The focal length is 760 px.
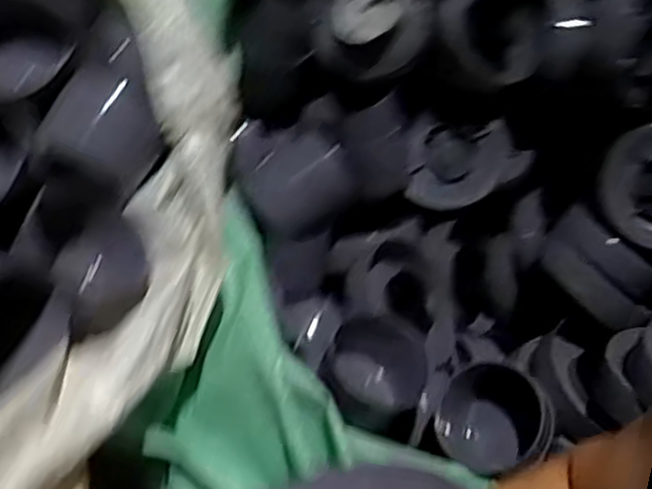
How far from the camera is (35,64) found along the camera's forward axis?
69.9 cm

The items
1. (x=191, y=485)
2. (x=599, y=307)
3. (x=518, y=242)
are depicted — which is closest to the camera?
(x=191, y=485)

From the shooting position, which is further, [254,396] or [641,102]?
[641,102]

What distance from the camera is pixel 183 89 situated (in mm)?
686

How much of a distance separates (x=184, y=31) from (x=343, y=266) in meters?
0.359

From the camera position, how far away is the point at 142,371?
1.955ft

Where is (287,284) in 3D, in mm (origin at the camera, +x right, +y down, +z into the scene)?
(-44, 47, 886)

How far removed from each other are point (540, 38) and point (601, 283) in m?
0.321

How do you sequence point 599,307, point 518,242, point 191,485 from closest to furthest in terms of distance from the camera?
1. point 191,485
2. point 599,307
3. point 518,242

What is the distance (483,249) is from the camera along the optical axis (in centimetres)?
101.8

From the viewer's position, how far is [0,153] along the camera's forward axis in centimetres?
64.1

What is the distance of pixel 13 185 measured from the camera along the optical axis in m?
0.647

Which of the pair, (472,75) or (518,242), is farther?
(518,242)

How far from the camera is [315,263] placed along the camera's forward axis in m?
0.893

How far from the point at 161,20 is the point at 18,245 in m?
0.242

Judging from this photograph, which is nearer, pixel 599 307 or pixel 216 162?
pixel 216 162

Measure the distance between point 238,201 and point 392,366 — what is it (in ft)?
0.824

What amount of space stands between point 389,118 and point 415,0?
15.2cm

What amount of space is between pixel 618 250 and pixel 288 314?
404 mm

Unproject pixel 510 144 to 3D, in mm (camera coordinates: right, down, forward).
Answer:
(246, -134, 1008)

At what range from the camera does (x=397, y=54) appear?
34.61 inches

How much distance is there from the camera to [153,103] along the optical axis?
0.685 m

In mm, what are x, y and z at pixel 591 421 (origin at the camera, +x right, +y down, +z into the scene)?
(281, 187, 795)
